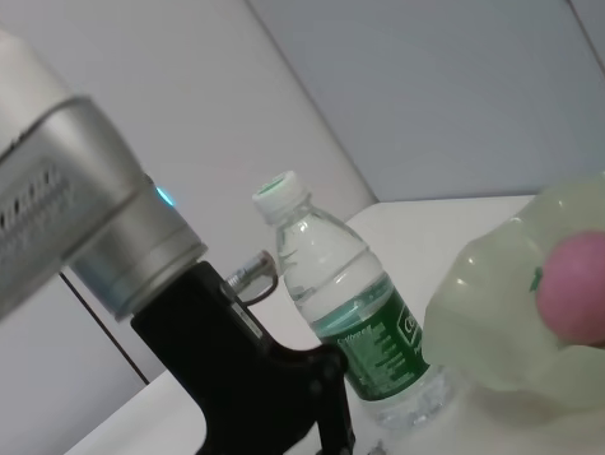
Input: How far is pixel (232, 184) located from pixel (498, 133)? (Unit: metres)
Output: That's roughly 0.331 metres.
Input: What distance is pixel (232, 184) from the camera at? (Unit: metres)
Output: Maybe 0.901 metres.
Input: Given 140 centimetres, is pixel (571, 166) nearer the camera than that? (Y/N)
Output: Y.
